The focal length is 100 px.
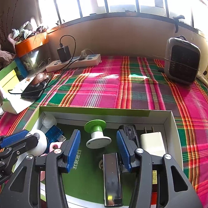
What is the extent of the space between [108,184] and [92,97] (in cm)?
17.5

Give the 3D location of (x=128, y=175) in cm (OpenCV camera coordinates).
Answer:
(3.4, 9.3, 10.1)

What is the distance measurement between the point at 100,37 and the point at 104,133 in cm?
44.0

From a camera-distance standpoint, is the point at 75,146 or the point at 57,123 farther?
the point at 57,123

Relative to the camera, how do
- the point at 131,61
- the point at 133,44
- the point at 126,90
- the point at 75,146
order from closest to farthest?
the point at 75,146, the point at 126,90, the point at 131,61, the point at 133,44

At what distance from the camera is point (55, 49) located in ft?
1.602

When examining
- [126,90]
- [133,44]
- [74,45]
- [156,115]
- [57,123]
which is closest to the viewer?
[156,115]

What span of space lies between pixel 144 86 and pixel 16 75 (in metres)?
0.602

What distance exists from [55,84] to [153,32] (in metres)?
0.454

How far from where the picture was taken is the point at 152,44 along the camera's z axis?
34.4 centimetres

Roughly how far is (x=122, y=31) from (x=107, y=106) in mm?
373

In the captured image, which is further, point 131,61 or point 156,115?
point 131,61

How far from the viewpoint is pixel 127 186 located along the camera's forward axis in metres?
0.090

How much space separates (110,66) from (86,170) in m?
0.313

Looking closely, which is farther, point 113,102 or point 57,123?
point 113,102

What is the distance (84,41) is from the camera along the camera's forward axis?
426 millimetres

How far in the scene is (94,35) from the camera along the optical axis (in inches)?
15.47

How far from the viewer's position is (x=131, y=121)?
0.149 metres

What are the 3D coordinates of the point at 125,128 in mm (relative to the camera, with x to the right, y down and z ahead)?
(30, 35, 132)

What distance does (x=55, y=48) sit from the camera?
0.483 m

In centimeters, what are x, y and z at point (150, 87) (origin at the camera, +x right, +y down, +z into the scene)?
(11.8, -4.1, 22.6)

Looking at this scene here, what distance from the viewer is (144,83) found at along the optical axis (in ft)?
0.785

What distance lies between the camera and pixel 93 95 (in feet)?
0.735
